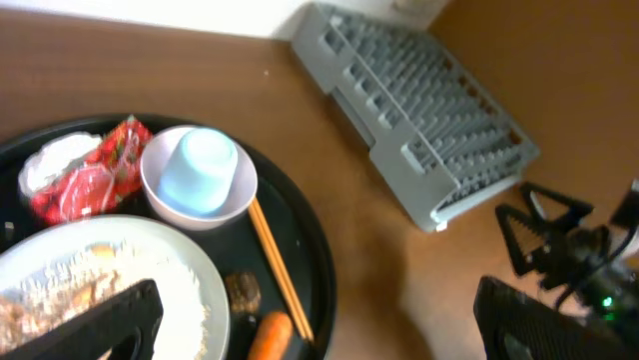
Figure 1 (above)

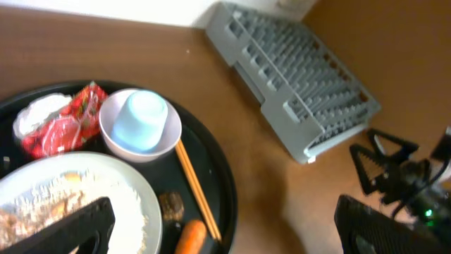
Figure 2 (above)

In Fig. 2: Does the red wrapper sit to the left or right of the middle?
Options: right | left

left

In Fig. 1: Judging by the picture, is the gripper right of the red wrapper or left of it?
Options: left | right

right

